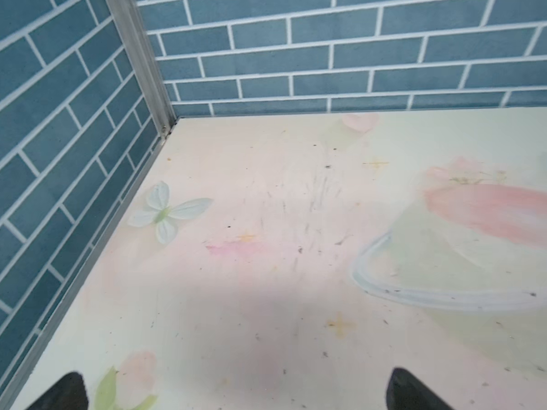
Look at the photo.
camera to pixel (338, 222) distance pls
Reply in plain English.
Depth: 37.1 cm.

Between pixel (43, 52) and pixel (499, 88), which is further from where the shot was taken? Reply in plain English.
Pixel (499, 88) is farther.

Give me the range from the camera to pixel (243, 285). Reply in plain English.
The depth is 32.5 cm.

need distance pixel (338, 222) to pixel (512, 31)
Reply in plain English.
33.9 cm

